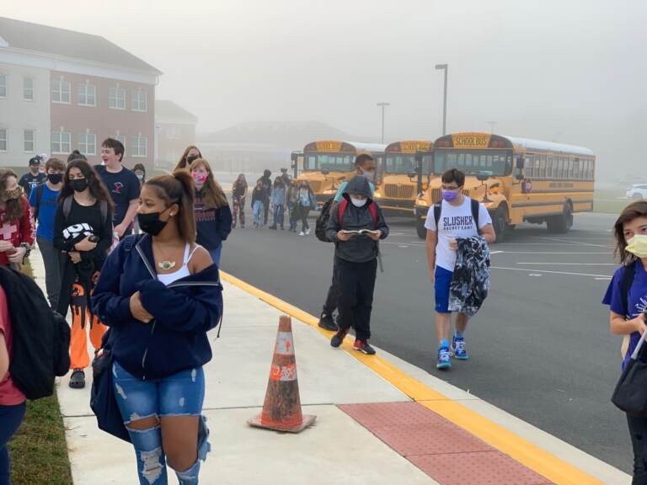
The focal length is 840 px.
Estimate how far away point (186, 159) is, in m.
7.641
